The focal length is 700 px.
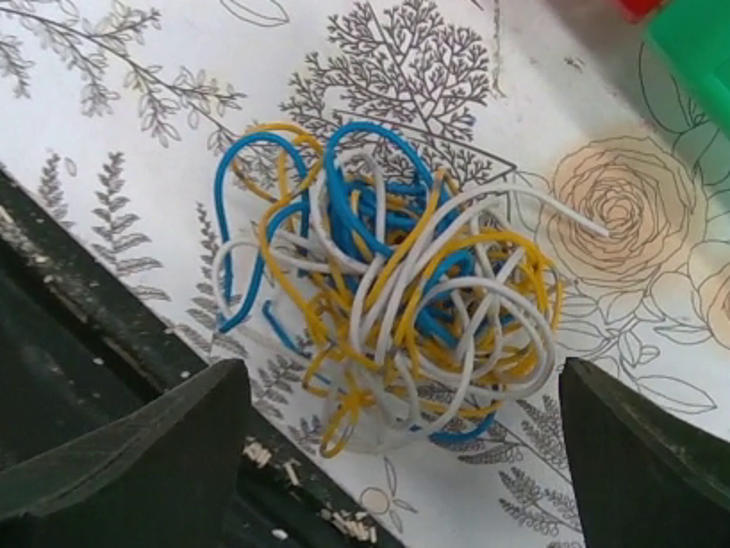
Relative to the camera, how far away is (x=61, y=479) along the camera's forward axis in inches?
3.31

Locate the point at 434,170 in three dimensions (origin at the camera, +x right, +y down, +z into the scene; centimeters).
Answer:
(1.8, -2.7, 18.3)

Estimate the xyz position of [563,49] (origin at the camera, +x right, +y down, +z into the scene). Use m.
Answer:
(0.049, -0.056, 0.172)

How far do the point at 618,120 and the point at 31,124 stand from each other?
163mm

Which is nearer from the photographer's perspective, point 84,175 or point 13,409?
point 84,175

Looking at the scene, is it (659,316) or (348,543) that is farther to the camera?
(348,543)

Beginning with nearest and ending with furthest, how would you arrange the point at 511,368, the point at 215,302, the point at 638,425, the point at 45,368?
the point at 638,425 < the point at 511,368 < the point at 215,302 < the point at 45,368

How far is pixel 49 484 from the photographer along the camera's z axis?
83 millimetres

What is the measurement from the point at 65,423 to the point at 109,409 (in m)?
0.016

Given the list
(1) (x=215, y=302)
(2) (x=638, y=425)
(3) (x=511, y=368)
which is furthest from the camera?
(1) (x=215, y=302)

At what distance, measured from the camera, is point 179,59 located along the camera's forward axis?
0.195 m

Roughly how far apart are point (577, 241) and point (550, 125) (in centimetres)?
3.0

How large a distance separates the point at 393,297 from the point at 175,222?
0.082 m

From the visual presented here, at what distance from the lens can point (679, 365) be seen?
17.5 centimetres

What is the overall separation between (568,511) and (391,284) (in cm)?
8.8

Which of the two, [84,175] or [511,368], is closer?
[511,368]

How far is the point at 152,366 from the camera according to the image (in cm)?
21.8

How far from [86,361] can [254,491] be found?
6.5cm

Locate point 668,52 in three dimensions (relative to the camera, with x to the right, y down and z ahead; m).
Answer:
(0.061, -0.045, 0.138)

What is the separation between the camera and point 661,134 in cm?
16.9

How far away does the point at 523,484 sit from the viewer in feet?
0.617

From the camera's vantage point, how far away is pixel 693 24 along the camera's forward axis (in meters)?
0.130

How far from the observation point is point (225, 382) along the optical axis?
13.0 centimetres
